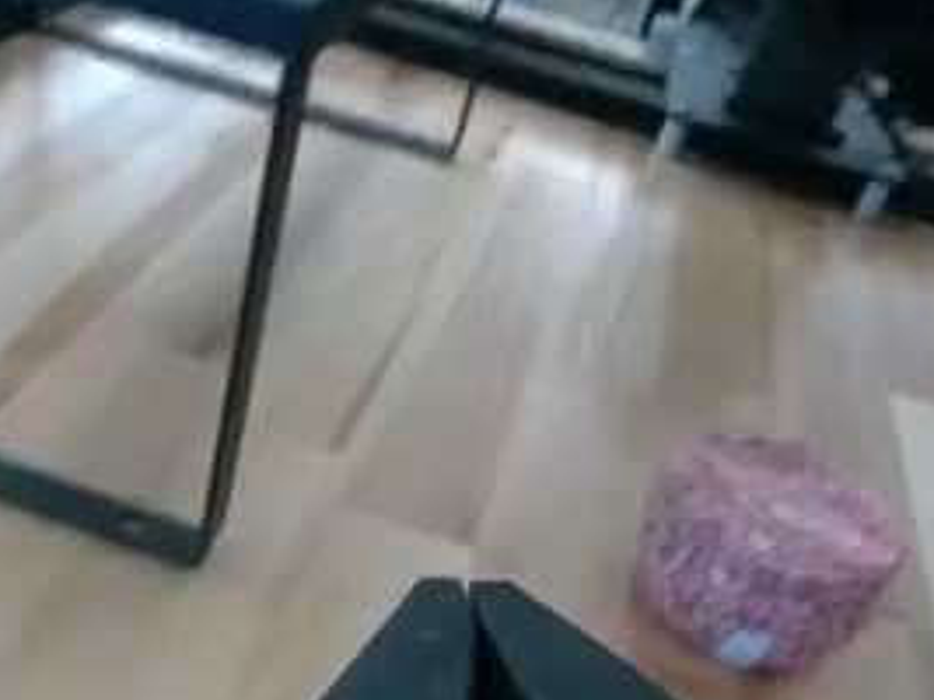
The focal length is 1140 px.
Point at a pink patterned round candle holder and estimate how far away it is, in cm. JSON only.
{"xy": [771, 551], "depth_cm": 26.7}
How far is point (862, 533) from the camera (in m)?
0.275
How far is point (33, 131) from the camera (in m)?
0.462
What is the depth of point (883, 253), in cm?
55.3
